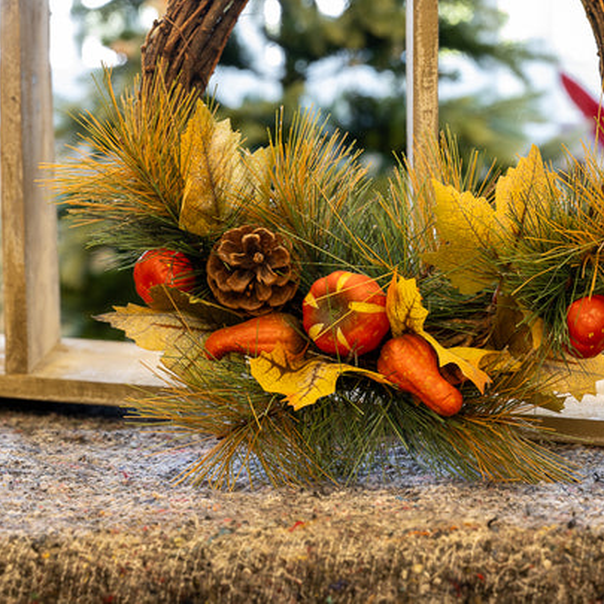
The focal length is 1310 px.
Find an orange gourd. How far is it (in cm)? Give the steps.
Location: (419, 373)
Edges: (387, 342), (457, 412)
Size in pixels = √((457 − 387)² + (412 − 342)²) = 99 px
True size ≈ 5.4 cm
Depth = focal length × true size ÷ size in pixels = 1310 × 5.4 ÷ 99 = 71.5 cm
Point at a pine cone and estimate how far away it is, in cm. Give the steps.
Location: (252, 270)
Edges: (214, 246), (293, 294)
Size in pixels = √((293 − 214)² + (294 − 246)²) = 92 px
True size ≈ 5.1 cm
Depth = focal length × true size ÷ size in pixels = 1310 × 5.1 ÷ 92 = 72.6 cm
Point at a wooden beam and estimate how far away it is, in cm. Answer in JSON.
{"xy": [24, 94], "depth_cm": 90.9}
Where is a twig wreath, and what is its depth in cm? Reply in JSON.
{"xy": [412, 254], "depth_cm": 76.5}
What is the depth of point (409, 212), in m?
0.77
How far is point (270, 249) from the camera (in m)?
0.72
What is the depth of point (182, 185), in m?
0.75
